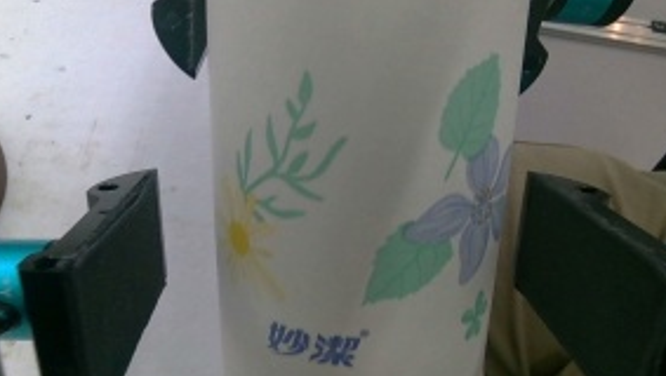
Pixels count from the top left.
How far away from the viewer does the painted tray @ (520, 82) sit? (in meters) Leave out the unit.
painted tray not found
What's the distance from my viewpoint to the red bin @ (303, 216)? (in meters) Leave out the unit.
no red bin visible
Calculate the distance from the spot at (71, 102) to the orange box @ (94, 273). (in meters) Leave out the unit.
not in this picture
